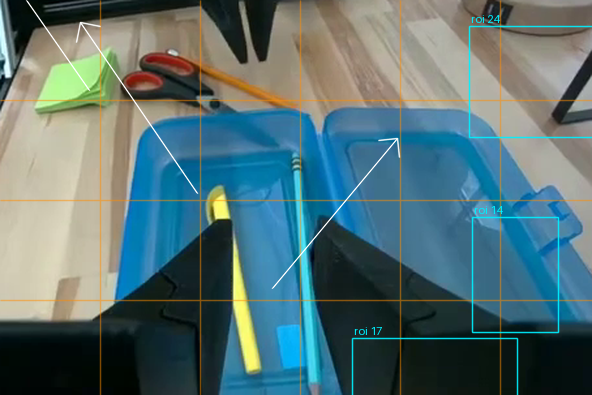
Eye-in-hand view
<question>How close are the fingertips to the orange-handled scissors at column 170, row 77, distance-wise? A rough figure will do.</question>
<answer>35 centimeters</answer>
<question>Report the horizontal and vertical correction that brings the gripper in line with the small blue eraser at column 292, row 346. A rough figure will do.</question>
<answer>2 centimeters right, then 13 centimeters down</answer>
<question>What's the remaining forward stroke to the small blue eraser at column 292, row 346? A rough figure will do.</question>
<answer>10 centimeters</answer>
